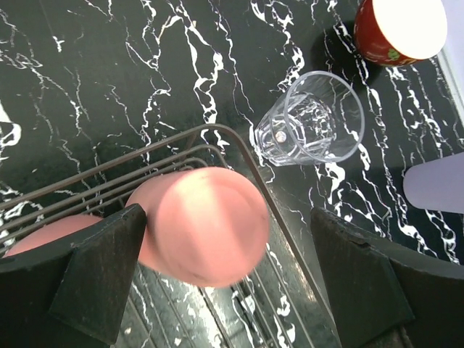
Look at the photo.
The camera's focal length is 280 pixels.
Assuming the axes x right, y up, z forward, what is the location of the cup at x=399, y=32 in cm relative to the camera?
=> [19.4, 16.8, 32.6]
